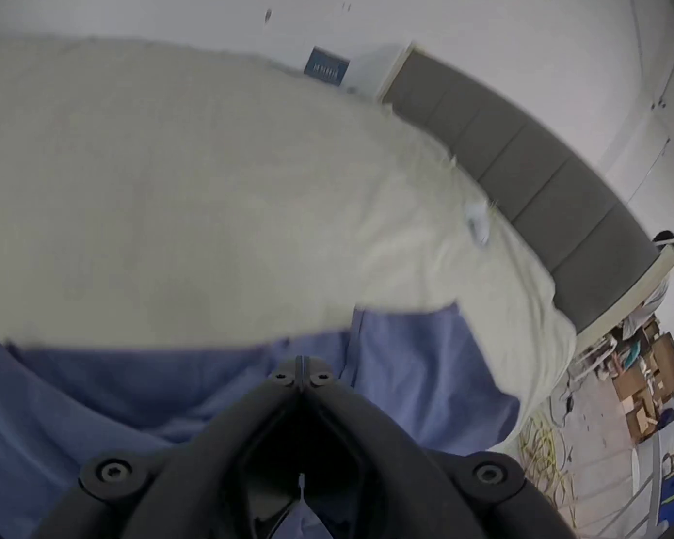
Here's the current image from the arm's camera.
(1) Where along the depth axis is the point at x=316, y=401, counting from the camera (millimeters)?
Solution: The point at x=316, y=401 sits about 82 mm away.
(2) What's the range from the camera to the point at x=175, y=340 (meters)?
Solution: It's roughly 0.165 m from the lens.
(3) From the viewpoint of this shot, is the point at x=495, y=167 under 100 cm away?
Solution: Yep.
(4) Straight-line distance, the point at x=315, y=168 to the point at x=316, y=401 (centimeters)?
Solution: About 35.5 cm, straight-line.
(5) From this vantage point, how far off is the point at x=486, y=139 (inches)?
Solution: 25.9 in.
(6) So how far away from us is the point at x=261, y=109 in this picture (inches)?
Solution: It's roughly 17.0 in from the lens.
